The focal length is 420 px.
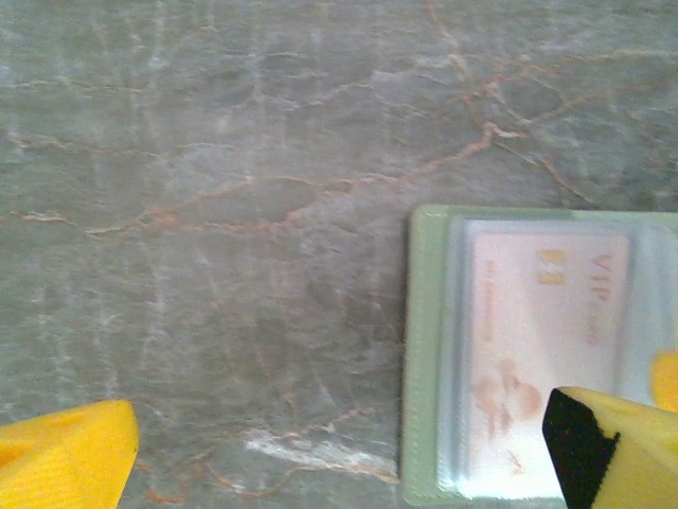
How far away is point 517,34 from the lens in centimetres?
15.1

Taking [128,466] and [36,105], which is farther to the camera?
[36,105]

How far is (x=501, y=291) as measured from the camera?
0.458 ft

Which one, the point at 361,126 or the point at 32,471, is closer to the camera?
the point at 32,471

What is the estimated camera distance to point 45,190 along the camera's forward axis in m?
0.151

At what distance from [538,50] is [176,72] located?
0.132 metres

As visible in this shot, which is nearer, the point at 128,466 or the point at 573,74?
the point at 128,466

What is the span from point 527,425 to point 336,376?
6.7 centimetres

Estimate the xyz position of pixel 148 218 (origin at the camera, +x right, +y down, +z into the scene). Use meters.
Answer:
(-0.067, -0.013, 0.151)

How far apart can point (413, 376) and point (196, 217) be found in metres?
0.095

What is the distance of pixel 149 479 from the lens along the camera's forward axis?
0.151 meters

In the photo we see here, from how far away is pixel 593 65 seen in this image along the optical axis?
5.93 inches

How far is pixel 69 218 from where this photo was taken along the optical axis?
0.151 metres

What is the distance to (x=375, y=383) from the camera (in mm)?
151

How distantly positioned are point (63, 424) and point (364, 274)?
99 mm

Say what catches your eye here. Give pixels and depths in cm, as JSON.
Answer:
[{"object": "credit card", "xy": [540, 319], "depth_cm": 14.0}]

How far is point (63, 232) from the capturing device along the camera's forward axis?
151 mm

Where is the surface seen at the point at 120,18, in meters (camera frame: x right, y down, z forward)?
(-0.078, -0.086, 0.151)
